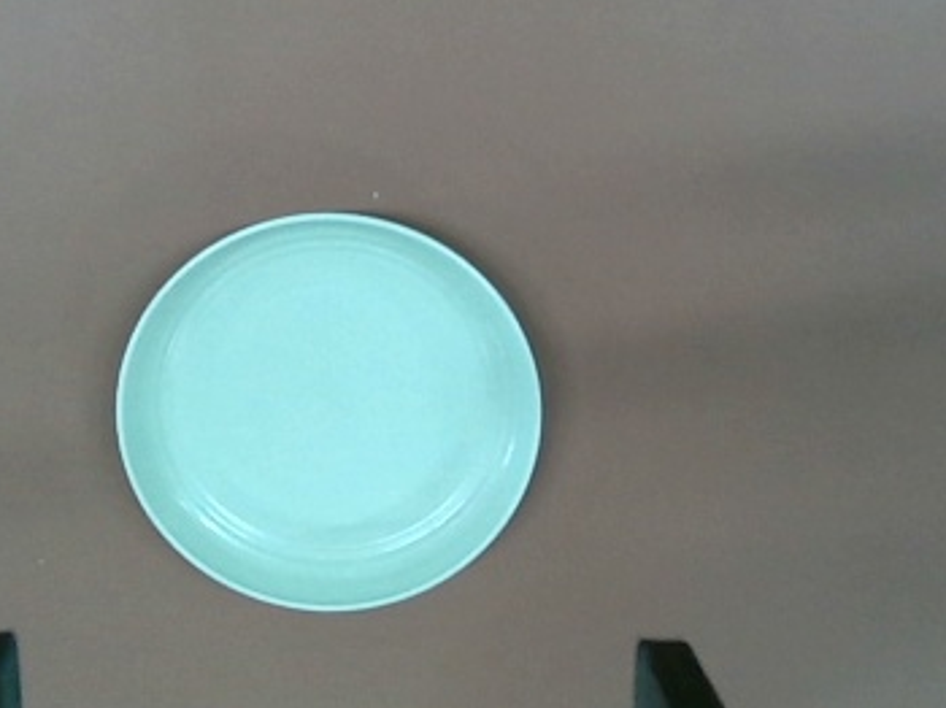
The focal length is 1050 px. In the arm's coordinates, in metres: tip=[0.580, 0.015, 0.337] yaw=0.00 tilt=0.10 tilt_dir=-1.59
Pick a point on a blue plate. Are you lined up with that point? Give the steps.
Blue plate: at (331, 401)
Going straight down, the gripper lands at: (377, 257)
Error right in the image ≈ -0.023 m
Error up in the image ≈ -0.071 m
Image right, in the arm's axes = (cos(yaw), sin(yaw)) = (cos(0.00), sin(0.00)) = (1.000, 0.000)
Image up, in the arm's axes = (-sin(yaw), cos(yaw)) = (0.000, 1.000)
Move = error right × image right + error up × image up = -0.023 × (1.000, 0.000) + (-0.071) × (0.000, 1.000) = (-0.023, -0.071) m
New position = tip + move = (0.580, 0.015) + (-0.023, -0.071) = (0.557, -0.056) m
Distance to move = √((-0.023)² + (-0.071)²) = 0.075 m
Lined up (within 0.02 m)? 0.075 ≥ 0.02, so no
